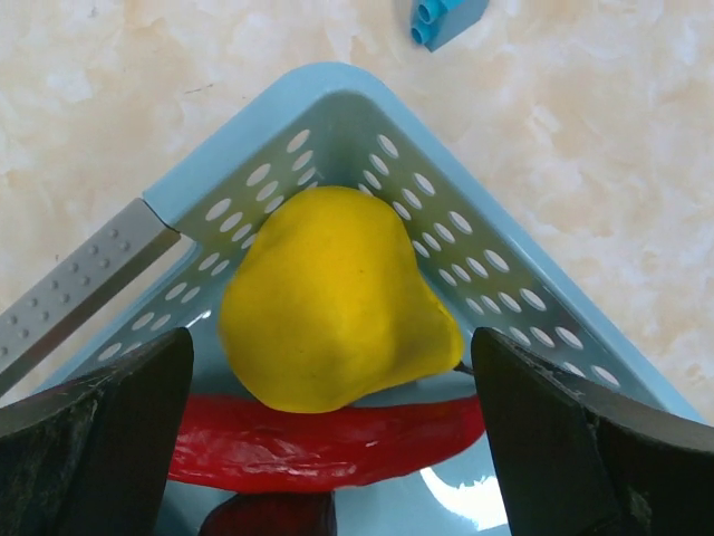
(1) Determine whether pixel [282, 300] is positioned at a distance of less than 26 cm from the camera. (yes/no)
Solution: Yes
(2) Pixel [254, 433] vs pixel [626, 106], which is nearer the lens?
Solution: Pixel [254, 433] is the nearer one.
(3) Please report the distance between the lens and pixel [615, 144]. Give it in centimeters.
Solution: I'd say 22.0 cm.
